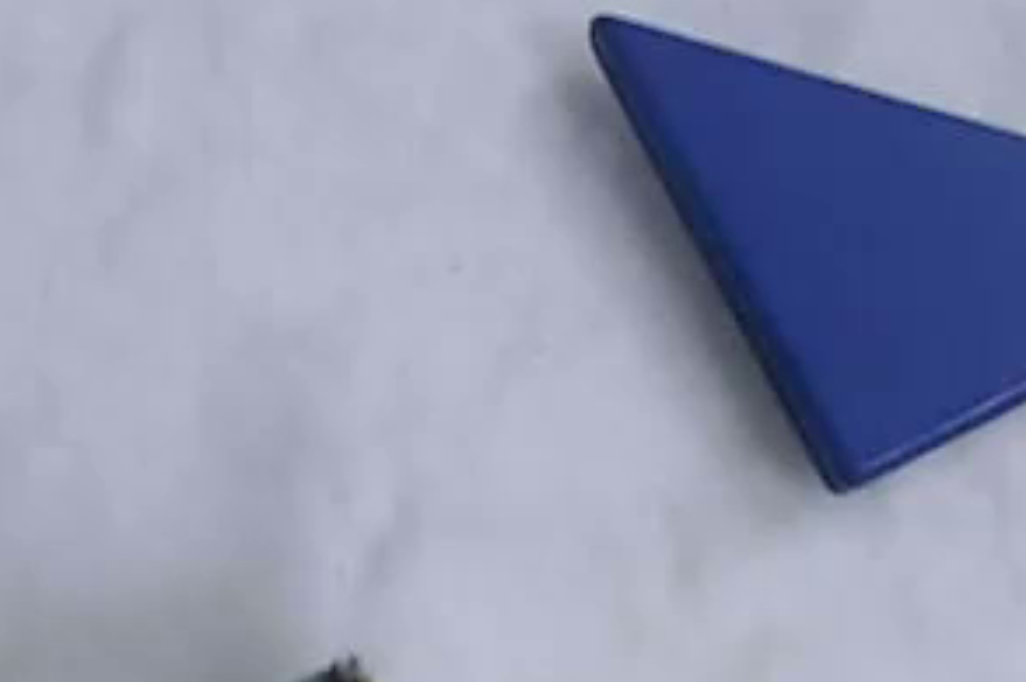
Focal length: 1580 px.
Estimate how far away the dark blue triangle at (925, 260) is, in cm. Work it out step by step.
Physical span ≈ 3.2 cm
Edge pixels: (859, 487), (966, 121)
Span in the image = √((966 − 859)² + (487 − 121)²) = 381 px
Depth = focal length × physical span ÷ span in the image = 1580 × 3.2 ÷ 381 = 13.3 cm
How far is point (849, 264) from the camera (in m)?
0.131
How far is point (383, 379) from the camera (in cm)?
14.1
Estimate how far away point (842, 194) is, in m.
0.132
